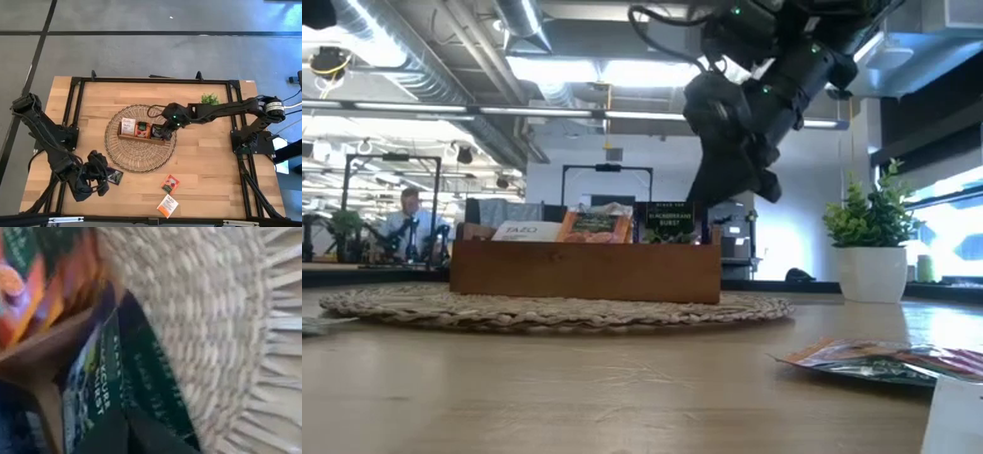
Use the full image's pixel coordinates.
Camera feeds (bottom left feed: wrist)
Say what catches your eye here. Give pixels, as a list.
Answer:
- dark sachet [129, 387]

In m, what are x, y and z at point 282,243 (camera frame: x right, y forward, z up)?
(0.067, 0.213, 0.050)

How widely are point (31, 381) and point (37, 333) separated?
31mm

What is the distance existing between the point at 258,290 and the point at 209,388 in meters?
0.057

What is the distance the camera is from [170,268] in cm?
21.8

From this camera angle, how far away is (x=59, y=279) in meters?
0.150

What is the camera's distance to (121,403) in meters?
0.120

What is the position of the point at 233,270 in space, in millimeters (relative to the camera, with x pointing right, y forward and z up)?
(42, 213, 37)

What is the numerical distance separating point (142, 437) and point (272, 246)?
0.161m

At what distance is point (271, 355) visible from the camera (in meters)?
0.199

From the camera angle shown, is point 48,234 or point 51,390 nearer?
point 48,234

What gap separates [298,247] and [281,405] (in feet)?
0.270

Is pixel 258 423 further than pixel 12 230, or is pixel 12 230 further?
pixel 258 423

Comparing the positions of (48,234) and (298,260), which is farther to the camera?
(298,260)

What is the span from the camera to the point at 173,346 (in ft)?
0.676

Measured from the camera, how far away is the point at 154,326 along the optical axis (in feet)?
0.692

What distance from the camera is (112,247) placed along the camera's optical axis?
8.95 inches

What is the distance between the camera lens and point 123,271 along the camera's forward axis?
22.2 centimetres
